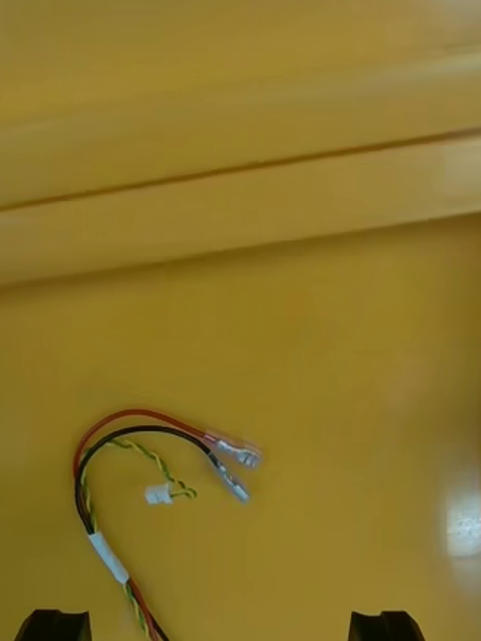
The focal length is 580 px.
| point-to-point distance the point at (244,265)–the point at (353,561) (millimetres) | 121 |
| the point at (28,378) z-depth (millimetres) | 191 |
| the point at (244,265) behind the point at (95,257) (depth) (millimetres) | 65 |
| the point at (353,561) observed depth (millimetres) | 216 |
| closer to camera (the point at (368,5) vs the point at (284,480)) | point at (368,5) |
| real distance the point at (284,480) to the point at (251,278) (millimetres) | 74 |
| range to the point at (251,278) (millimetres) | 185 |
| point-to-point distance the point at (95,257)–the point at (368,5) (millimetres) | 110 |
